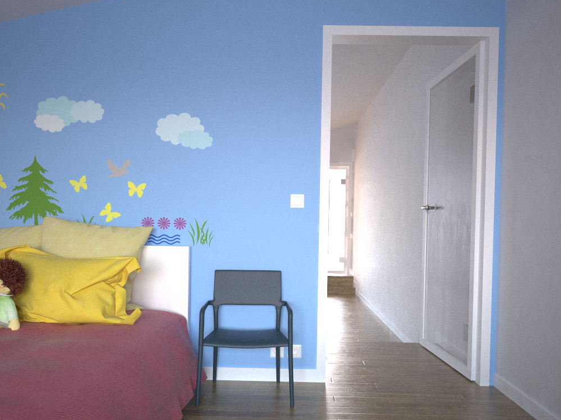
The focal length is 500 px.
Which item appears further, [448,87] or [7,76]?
[448,87]

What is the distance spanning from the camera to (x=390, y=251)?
597 cm

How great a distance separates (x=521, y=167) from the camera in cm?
271

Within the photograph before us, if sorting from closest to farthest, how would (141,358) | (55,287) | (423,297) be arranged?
(141,358), (55,287), (423,297)

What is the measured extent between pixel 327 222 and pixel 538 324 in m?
1.23

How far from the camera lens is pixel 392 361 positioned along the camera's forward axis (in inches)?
135

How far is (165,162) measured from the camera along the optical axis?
298 centimetres

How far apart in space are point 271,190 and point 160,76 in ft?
3.12

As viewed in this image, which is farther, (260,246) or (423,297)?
(423,297)

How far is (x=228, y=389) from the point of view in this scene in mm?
2765

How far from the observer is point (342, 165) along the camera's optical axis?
9.48 meters

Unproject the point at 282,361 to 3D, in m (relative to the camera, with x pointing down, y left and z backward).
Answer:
(0.91, -0.01, -2.94)

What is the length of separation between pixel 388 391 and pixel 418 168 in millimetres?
2589

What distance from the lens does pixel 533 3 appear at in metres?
2.64

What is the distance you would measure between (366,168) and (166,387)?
6344mm

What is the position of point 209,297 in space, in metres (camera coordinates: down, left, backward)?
(0.53, 0.43, -2.96)

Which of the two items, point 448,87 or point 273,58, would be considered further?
point 448,87

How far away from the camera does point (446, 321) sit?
3430 millimetres

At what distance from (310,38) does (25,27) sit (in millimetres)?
1703

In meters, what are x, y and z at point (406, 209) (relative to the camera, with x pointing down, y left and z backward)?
(-0.01, -1.33, -5.23)

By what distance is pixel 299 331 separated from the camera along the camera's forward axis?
2.95 m

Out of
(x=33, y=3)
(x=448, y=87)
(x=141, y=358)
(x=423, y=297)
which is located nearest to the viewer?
(x=141, y=358)

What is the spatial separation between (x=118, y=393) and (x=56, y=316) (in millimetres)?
744
